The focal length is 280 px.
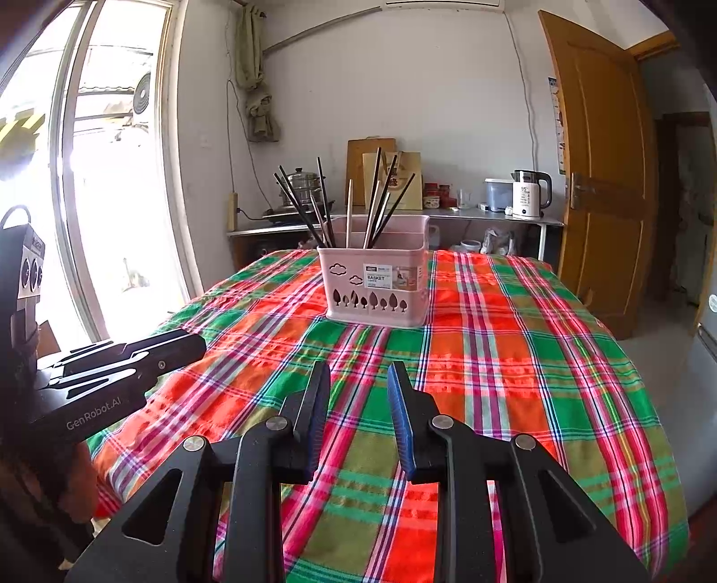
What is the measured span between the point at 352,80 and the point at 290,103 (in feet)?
1.505

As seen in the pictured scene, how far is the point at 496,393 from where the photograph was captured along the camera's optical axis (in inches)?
9.54

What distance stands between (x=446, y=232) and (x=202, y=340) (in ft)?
5.404

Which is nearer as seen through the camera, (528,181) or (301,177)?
(528,181)

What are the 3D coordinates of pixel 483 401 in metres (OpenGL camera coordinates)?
(0.124, -0.098, -0.236)

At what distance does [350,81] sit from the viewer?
1388mm

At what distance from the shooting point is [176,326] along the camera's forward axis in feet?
1.384

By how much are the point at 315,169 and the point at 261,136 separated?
474 millimetres

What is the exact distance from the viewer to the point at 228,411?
24.8cm

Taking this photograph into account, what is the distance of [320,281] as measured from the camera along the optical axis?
55.4 centimetres

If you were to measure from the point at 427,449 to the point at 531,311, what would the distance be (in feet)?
1.309

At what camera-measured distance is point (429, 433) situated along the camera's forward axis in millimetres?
74

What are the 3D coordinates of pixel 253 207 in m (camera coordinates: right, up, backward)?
(-0.693, 0.628, -1.692)

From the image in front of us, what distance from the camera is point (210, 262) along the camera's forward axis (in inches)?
56.42

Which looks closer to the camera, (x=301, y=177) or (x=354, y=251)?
(x=354, y=251)

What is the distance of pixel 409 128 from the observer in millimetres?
1451

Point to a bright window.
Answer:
[90,180]

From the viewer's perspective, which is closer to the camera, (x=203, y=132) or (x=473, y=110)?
(x=203, y=132)
